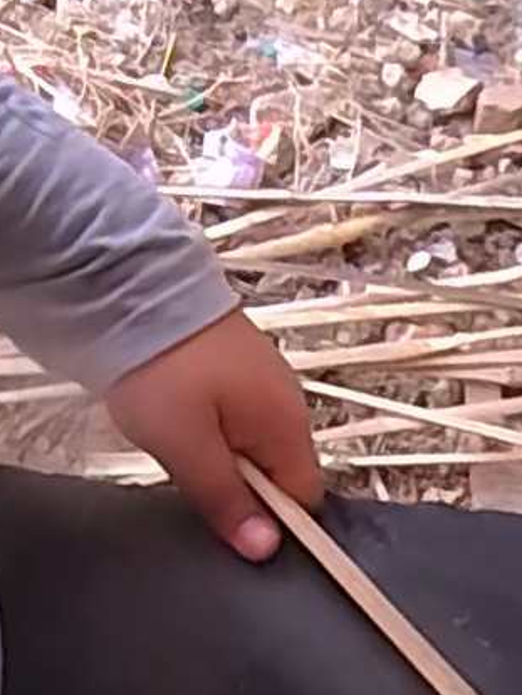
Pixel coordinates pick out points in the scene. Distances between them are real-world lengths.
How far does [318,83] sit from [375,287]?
0.311 m

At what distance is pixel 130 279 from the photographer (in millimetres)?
417

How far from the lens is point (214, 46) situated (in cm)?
125.7

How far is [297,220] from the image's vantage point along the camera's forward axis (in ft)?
3.493

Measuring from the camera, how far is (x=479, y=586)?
413 mm

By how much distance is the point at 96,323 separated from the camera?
42.6cm

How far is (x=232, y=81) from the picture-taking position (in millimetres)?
1192

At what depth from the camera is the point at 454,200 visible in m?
1.129

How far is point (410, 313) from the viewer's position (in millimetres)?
1012

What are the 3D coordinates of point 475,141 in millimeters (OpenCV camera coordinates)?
(242, -232, 1179)

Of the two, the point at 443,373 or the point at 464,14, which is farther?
the point at 464,14

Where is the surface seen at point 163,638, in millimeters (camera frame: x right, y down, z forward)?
(-37, 107, 408)

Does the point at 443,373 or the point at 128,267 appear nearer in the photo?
the point at 128,267

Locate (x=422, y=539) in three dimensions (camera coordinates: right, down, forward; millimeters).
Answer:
(62, 74, 432)

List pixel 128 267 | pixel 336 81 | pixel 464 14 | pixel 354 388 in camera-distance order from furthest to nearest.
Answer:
1. pixel 464 14
2. pixel 336 81
3. pixel 354 388
4. pixel 128 267

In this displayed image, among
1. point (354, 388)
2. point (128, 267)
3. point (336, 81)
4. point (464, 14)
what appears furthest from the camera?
point (464, 14)

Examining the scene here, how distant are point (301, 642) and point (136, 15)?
97.4 centimetres

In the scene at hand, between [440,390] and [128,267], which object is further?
[440,390]

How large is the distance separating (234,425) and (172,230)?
0.082 meters

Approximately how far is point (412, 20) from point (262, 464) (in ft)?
3.347

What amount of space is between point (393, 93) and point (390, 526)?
2.862 ft

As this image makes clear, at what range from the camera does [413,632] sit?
406mm

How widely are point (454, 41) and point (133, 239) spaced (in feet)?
3.293
